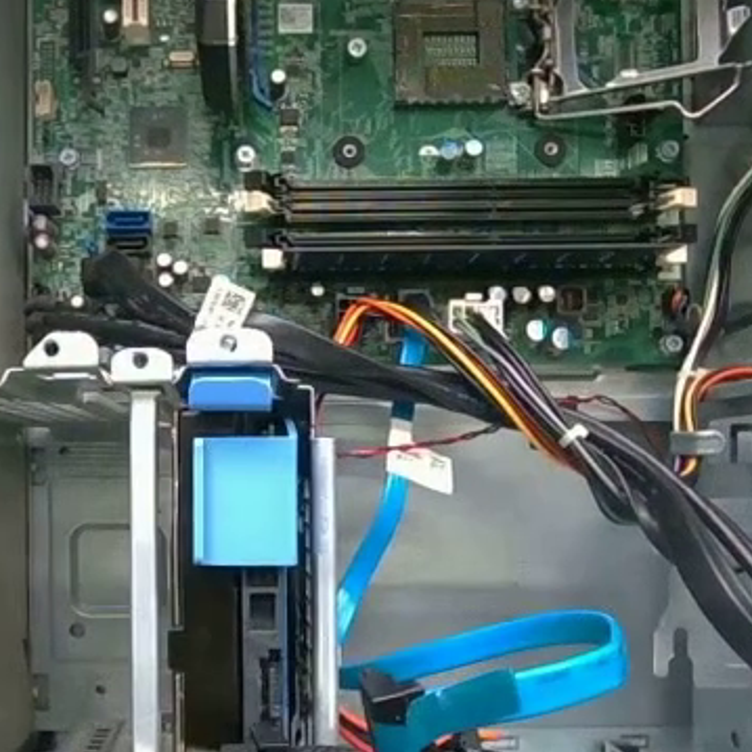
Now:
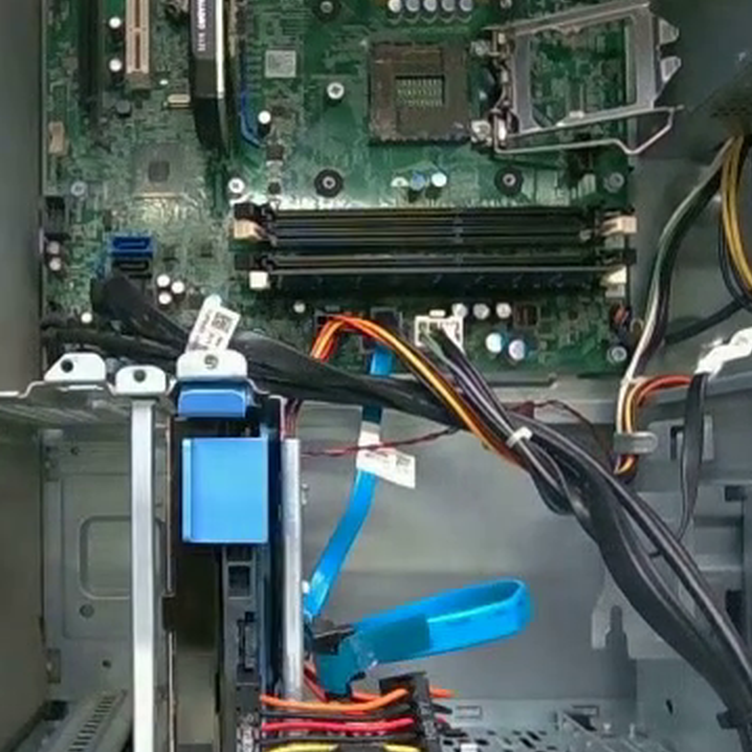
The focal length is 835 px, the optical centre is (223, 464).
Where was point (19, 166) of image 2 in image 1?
[1, 127]
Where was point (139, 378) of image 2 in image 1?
[139, 363]
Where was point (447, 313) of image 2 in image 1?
[484, 296]
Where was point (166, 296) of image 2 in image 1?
[167, 277]
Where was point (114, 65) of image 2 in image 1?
[108, 17]
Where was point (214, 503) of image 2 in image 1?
[231, 513]
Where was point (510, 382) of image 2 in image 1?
[551, 374]
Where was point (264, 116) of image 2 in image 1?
[278, 75]
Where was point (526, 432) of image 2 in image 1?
[582, 430]
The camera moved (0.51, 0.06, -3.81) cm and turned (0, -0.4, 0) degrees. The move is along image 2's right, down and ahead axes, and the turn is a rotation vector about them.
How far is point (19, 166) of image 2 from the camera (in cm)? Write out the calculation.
Match in image 1: (1, 127)
Lens distortion: small
Without the rotation = (1, 127) rotated by (0, 0.4, 0) degrees = (7, 128)
Disparity in y = 128 - 166 = -38 px
Pixels from centre = 128 - 464 = -336 px
Depth = (focal length * move down - pixels from centre * move ahead) / disparity = (835 * 0.06 - (-336) * (-3.81)) / (-38) = (50.1 - 1280.16) / (-38) = -1230.06 / (-38) = 32.4 cm
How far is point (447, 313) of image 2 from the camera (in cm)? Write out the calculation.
Match in image 1: (484, 296)
Lens distortion: small
Without the rotation = (484, 296) rotated by (0, 0.4, 0) degrees = (490, 296)
Disparity in x = 490 - 447 = 43 px
Pixels from centre = 490 - 223 = 267 px
Depth = (focal length * move right - pixels from centre * move ahead) / disparity = (835 * 0.51 - 267 * (-3.81)) / 43 = (425.85 - (-1017.27)) / 43 = 1443.12 / 43 = 33.6 cm
